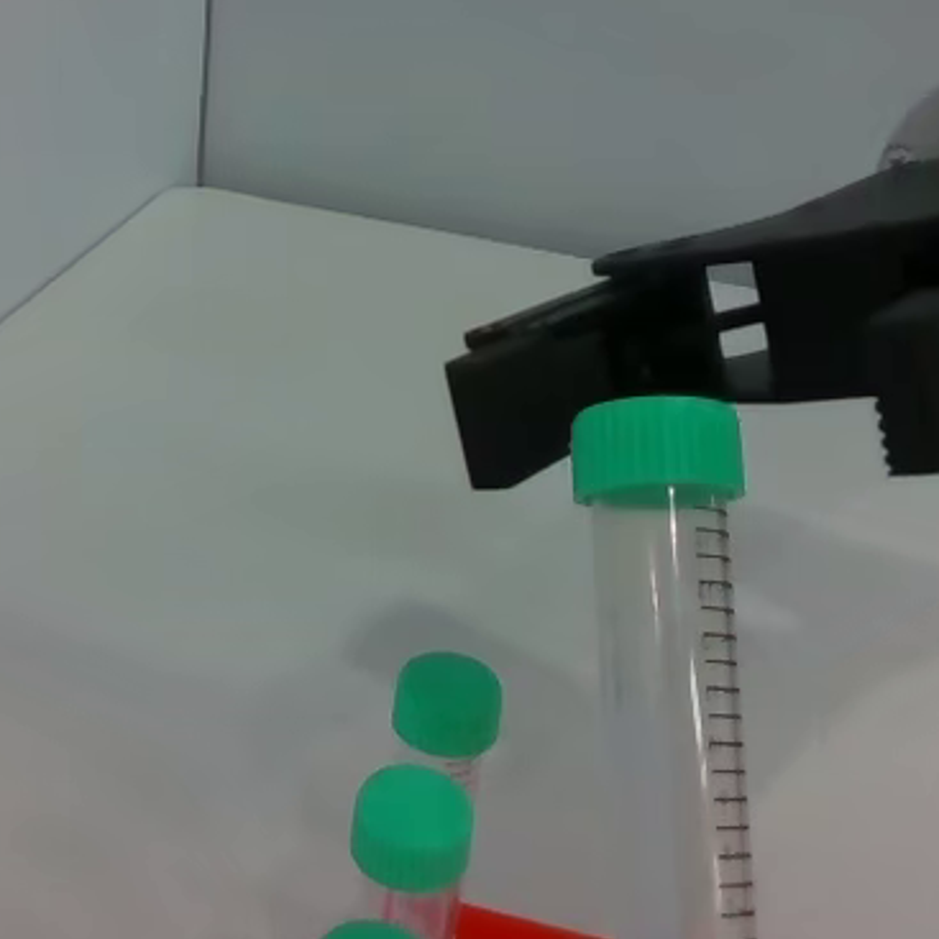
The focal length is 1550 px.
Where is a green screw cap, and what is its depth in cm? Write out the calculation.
Position in the image: (415, 817)
Opposite edges: (411, 766), (411, 891)
Apparent size = 891 - 766 = 125 px
True size ≈ 2.1 cm
Depth = focal length × true size / apparent size = 1550 × 2.1 / 125 = 26.0 cm
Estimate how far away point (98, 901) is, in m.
0.400
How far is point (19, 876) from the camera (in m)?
0.405
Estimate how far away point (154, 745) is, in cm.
45.3
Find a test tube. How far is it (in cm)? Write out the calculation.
Position in the image: (449, 694)
Opposite edges: (396, 697), (496, 736)
Apparent size = √((496 - 396)² + (736 - 697)²) = 107 px
True size ≈ 2.1 cm
Depth = focal length × true size / apparent size = 1550 × 2.1 / 107 = 30.4 cm
